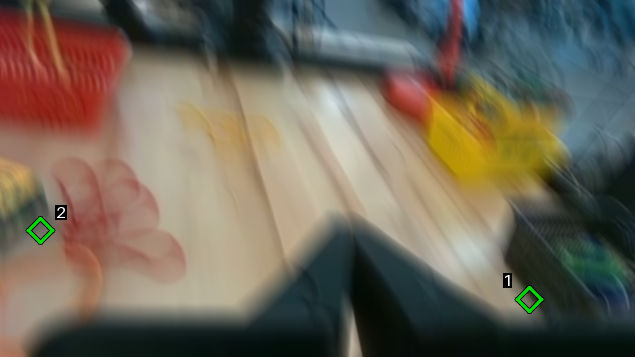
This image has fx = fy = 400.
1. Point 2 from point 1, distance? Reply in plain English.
The 3D distance between point 2 and point 1 comes to 39.1 cm.
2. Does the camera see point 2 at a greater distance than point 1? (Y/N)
N
